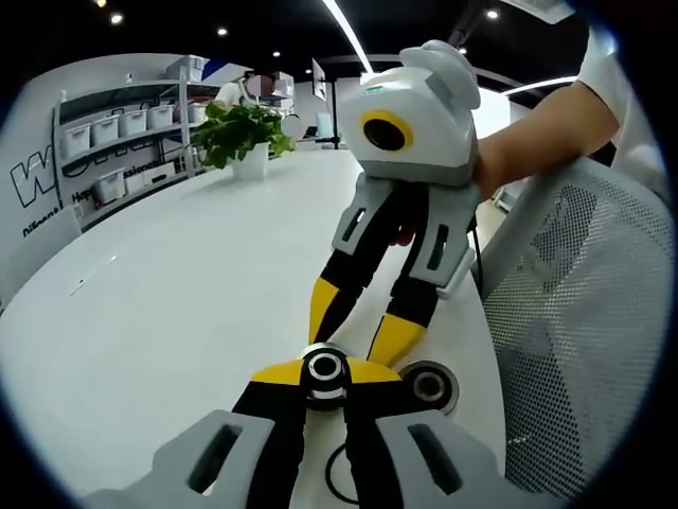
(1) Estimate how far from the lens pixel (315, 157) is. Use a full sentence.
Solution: Pixel (315, 157) sits 1237 millimetres from the camera.
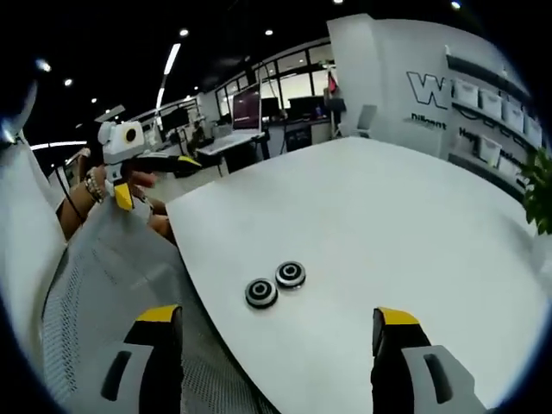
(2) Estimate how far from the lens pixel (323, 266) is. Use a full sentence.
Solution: Pixel (323, 266) sits 272 millimetres from the camera.
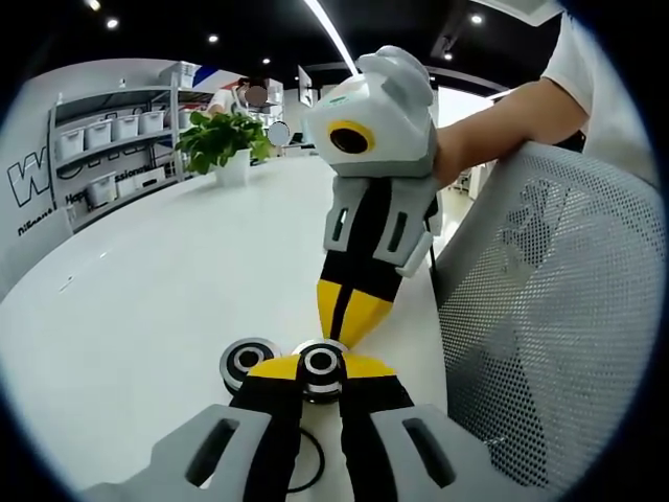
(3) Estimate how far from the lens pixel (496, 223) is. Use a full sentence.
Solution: Pixel (496, 223) sits 176 millimetres from the camera.
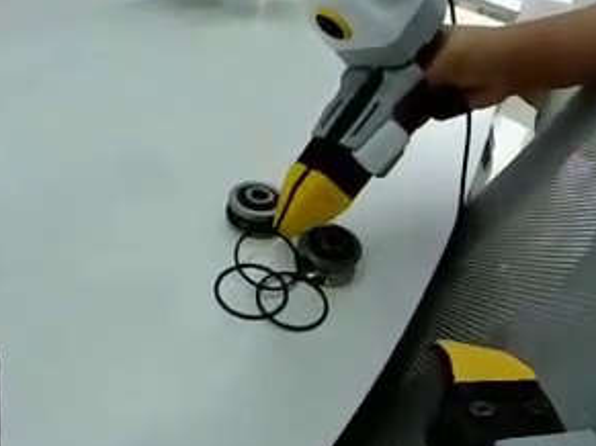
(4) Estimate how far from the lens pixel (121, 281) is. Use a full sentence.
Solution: Pixel (121, 281) sits 243 millimetres from the camera.
